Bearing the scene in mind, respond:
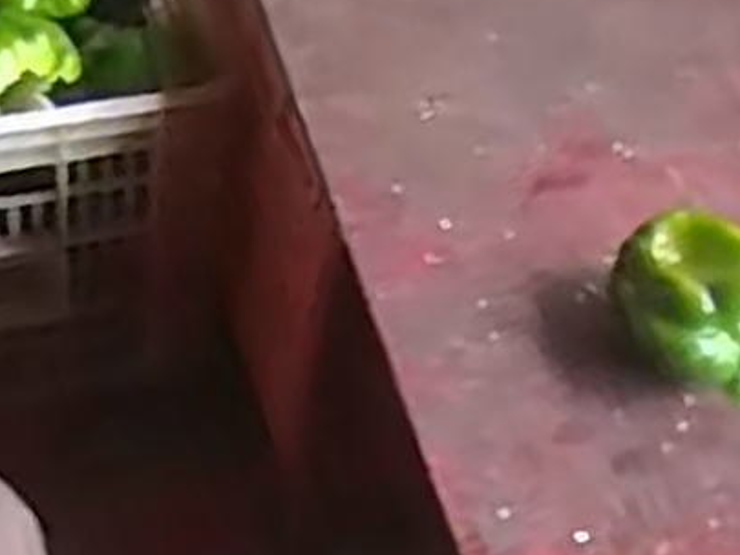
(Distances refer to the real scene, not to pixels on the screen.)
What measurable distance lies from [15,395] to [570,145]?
46.5 cm

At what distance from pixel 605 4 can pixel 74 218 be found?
375 mm

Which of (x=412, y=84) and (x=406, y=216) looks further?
(x=412, y=84)

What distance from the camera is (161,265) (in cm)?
102.4

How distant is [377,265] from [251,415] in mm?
354

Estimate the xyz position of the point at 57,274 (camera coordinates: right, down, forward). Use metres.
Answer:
(-0.222, -0.002, 1.013)

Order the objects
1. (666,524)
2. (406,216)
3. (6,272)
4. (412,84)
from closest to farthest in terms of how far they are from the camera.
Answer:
(666,524) < (406,216) < (412,84) < (6,272)

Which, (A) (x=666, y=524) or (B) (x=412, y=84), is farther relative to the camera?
(B) (x=412, y=84)

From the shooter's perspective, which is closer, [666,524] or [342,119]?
[666,524]

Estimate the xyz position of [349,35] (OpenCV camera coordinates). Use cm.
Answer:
(-1.4, -15.0, 90.9)

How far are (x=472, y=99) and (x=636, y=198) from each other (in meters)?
0.117

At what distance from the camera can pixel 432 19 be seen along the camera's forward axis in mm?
929

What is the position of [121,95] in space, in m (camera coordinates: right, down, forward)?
(-0.164, -0.121, 0.950)

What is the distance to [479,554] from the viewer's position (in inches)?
25.31

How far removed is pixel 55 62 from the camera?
96.3cm

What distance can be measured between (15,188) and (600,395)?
436 mm

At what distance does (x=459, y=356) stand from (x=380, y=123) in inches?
7.15

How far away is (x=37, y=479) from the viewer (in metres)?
1.096

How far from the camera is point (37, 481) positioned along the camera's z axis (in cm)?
109.6

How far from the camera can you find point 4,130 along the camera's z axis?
0.926m

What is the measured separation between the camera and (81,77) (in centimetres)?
98.2

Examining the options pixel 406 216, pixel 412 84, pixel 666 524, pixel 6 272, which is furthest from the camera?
pixel 6 272

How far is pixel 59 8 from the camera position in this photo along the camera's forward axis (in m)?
1.011
